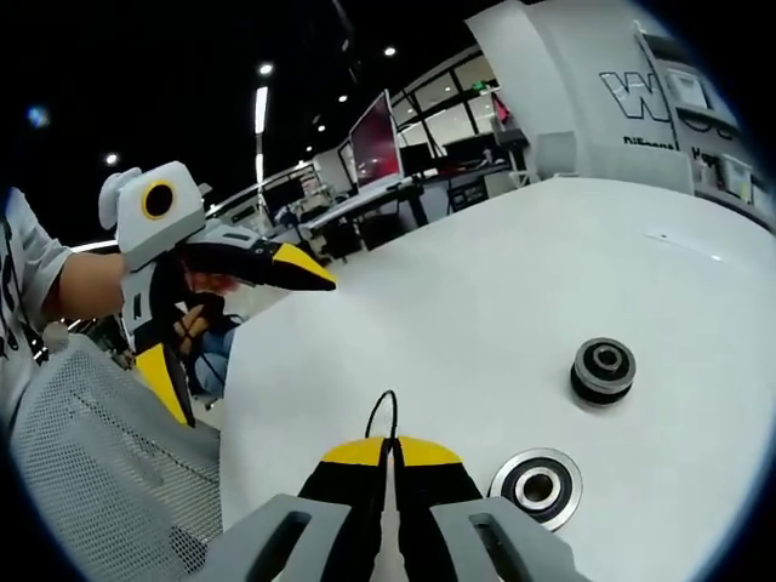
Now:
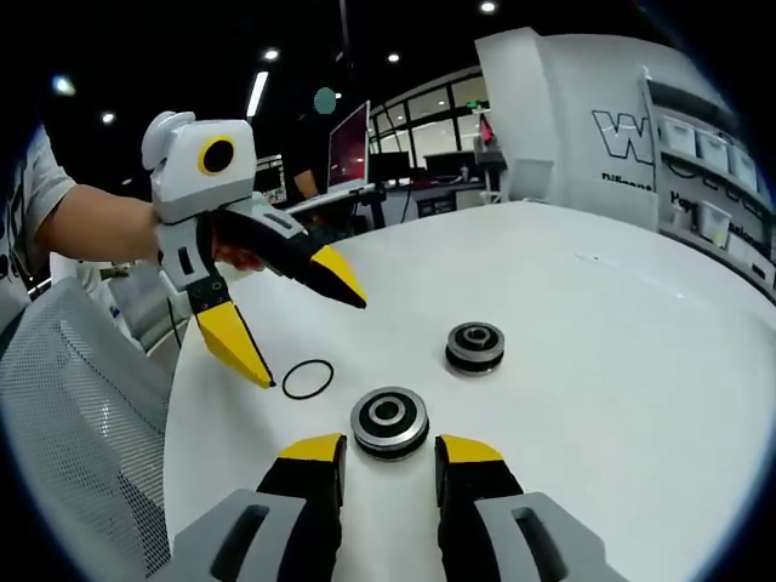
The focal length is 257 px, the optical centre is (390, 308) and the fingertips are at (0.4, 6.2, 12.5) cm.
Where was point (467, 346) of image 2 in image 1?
[599, 373]
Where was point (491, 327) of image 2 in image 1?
[619, 346]
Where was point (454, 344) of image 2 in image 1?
[582, 370]
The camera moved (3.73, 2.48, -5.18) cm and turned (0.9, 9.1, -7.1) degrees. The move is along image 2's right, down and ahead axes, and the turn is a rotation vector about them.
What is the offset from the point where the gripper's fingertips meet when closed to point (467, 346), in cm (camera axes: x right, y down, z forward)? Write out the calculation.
In image 1: (599, 373)
Lens distortion: too large to triangulate
Estimated depth ≈ 17.0 cm
Right of the camera ≈ 5.3 cm
Down from the camera ≈ 2.6 cm
From the fingertips = (right, down, depth) - fingertips = (5.3, 2.6, 17.0) - (0.4, 6.2, 12.5) = (4.9, -3.6, 4.5) cm
Between the fingers? no
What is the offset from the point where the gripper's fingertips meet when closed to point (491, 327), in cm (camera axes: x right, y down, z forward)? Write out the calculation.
In image 1: (619, 346)
Lens distortion: too large to triangulate
Estimated depth ≈ 18.2 cm
Right of the camera ≈ 7.6 cm
Down from the camera ≈ 1.5 cm
From the fingertips = (right, down, depth) - fingertips = (7.6, 1.5, 18.2) - (0.4, 6.2, 12.5) = (7.2, -4.7, 5.7) cm
Between the fingers? no
